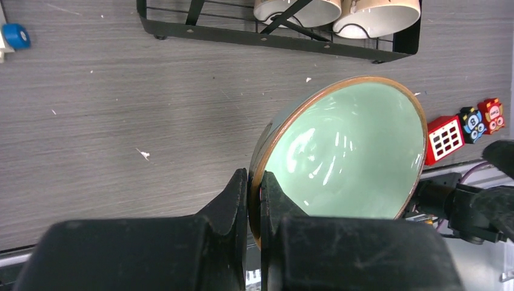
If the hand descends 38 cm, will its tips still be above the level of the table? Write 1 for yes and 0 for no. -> 0.
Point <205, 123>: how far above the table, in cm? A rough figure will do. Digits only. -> 0
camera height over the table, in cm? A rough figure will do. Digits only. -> 40
